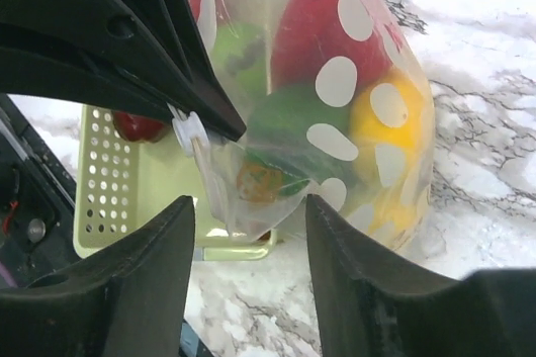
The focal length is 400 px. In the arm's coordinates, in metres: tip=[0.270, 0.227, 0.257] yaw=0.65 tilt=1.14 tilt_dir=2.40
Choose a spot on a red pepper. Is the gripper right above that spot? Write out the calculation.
Red pepper: at (297, 54)
Spot straight below the gripper: (290, 211)
Offset right in the image ≈ 0.011 m
Offset up in the image ≈ 0.073 m
Image right, in the arm's axes = (cos(yaw), sin(yaw)) = (cos(0.65), sin(0.65)) = (0.796, 0.605)
Image up, in the arm's axes = (-sin(yaw), cos(yaw)) = (-0.605, 0.796)
Move = offset right * image right + offset up * image up = 0.011 * (0.796, 0.605) + 0.073 * (-0.605, 0.796) = (-0.035, 0.065) m
New position = tip + move = (0.270, 0.227) + (-0.035, 0.065) = (0.235, 0.292) m
Distance to move = sqrt((-0.035)^2 + 0.065^2) = 0.074 m
Lined up (within 0.02 m)? 0.074 >= 0.02, so no
